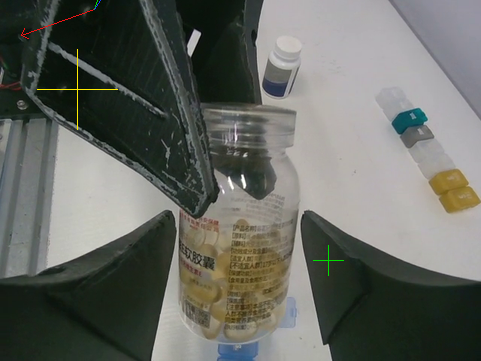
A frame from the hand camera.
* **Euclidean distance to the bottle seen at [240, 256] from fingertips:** 4 cm
